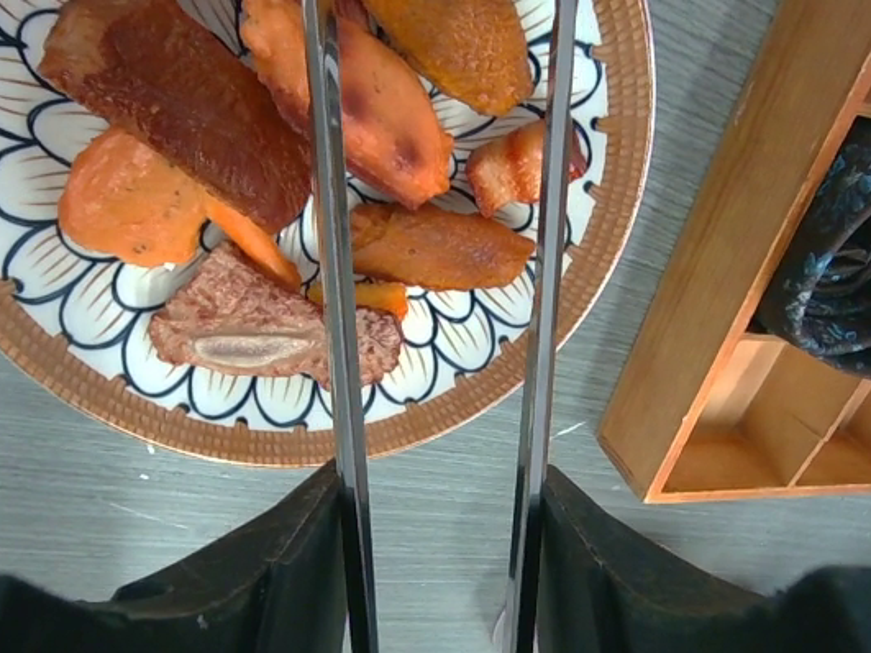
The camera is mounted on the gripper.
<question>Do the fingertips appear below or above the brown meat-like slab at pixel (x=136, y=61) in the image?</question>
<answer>below</answer>
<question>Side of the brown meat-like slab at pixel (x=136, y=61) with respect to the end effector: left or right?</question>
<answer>left</answer>
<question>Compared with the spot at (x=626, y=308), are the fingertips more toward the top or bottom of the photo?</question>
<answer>bottom</answer>
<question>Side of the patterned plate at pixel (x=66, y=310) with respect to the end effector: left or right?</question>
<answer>left</answer>
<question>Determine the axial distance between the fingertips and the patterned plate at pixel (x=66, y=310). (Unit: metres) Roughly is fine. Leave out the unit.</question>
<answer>0.06</answer>
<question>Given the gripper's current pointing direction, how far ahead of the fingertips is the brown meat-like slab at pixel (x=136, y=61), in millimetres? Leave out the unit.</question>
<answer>64</answer>
